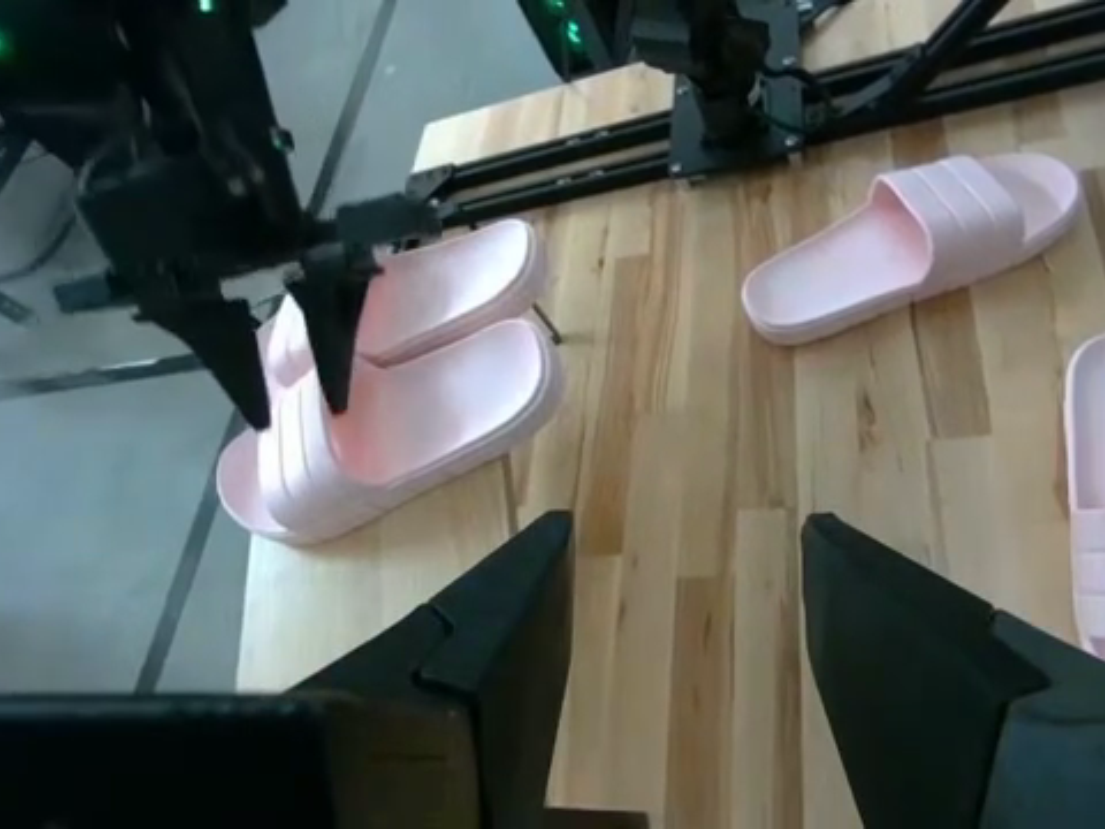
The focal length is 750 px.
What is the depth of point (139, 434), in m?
2.32
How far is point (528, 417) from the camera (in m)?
0.45
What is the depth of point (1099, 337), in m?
0.47
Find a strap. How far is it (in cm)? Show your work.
Position in the image: (945, 192)
Edge pixels: (917, 166), (995, 268)
Size in pixels = √((995 - 917)² + (268 - 166)²) = 128 px
Physical size ≈ 9.5 cm
Depth = focal length · physical size / size in pixels = 750 · 9.5 / 128 = 55.7 cm
